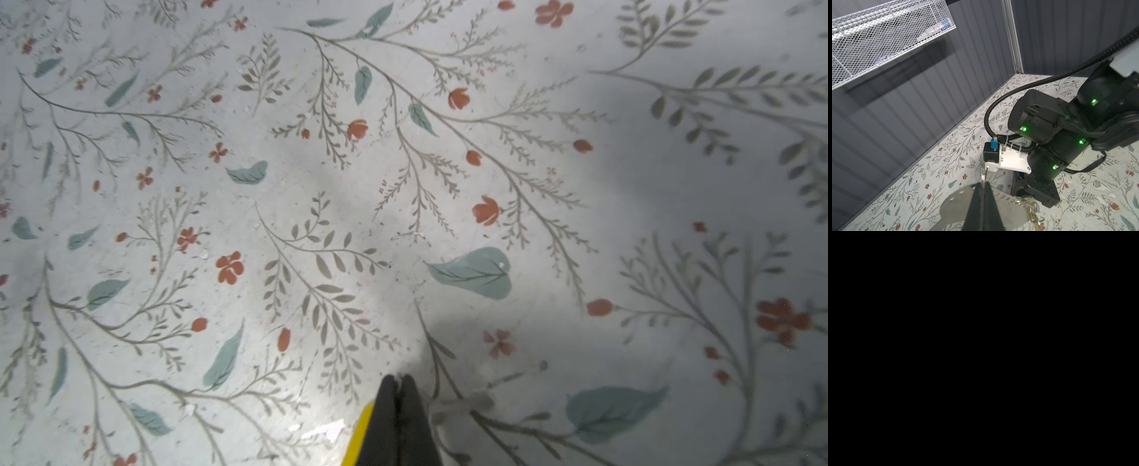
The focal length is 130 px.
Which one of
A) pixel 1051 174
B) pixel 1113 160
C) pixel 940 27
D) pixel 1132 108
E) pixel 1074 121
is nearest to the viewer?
pixel 1132 108

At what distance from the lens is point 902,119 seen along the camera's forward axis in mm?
515

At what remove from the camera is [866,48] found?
322mm

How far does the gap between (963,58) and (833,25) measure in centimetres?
41.6

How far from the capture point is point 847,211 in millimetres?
469

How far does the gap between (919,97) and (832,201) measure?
0.445 m

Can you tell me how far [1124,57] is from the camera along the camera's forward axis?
0.153 metres

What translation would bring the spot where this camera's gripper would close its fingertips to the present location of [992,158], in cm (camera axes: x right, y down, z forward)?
(1.6, 2.6, 15.6)

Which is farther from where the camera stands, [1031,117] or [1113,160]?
[1113,160]

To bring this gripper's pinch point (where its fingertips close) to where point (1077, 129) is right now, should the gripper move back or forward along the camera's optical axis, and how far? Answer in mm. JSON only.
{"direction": "forward", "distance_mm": 83}

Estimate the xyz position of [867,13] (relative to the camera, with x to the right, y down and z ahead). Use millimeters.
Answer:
(-295, -237, 315)

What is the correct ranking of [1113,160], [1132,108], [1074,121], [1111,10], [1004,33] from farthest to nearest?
[1004,33] → [1111,10] → [1113,160] → [1074,121] → [1132,108]

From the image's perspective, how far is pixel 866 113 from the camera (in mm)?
438

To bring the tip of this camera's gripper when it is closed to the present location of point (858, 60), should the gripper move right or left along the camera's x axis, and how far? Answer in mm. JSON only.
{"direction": "left", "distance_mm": 315}

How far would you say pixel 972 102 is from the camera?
2.364 ft

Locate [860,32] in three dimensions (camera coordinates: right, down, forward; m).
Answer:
(-0.312, -0.191, 0.311)

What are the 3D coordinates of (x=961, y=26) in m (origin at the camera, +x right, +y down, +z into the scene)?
(-0.109, -0.369, 0.573)

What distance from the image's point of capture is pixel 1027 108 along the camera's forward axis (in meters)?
0.188

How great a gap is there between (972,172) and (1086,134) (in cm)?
33.8

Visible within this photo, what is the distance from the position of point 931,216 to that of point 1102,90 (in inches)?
18.39

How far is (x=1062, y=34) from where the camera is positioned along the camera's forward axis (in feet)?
1.935

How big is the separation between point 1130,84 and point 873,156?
697 millimetres

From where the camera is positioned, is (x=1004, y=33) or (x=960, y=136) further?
(x=1004, y=33)

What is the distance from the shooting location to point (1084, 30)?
532 mm

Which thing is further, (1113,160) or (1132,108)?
(1113,160)

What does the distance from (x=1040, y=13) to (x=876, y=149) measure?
88.1 centimetres

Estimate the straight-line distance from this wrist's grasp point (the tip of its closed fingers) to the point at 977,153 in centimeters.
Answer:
38.4
